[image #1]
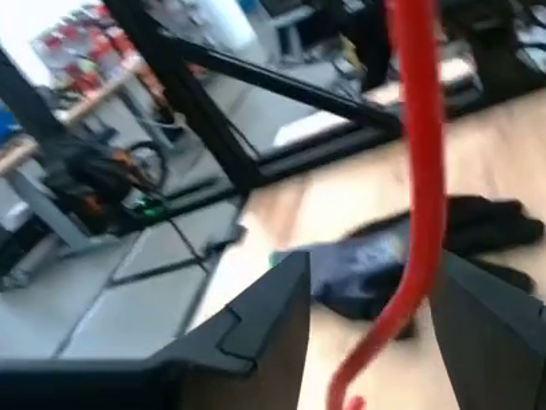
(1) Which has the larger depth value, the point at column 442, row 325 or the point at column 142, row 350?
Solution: the point at column 142, row 350
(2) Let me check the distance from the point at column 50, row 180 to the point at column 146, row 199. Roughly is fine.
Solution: 139 millimetres
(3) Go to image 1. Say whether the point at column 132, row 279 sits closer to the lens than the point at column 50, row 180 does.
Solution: nope
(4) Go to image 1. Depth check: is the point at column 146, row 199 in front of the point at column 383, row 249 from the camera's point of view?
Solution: nope
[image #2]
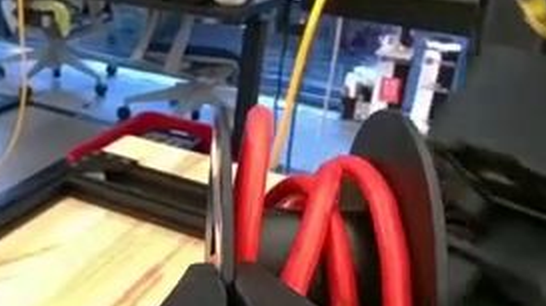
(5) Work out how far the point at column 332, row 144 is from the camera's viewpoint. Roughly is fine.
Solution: 3276 millimetres
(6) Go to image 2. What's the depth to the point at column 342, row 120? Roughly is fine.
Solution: 3578 millimetres
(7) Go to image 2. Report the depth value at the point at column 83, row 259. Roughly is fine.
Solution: 558 millimetres
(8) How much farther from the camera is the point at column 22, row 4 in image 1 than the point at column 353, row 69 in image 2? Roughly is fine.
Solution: 586 millimetres
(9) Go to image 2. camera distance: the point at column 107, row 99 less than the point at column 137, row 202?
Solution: nope
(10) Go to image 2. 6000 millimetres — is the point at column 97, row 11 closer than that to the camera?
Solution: yep
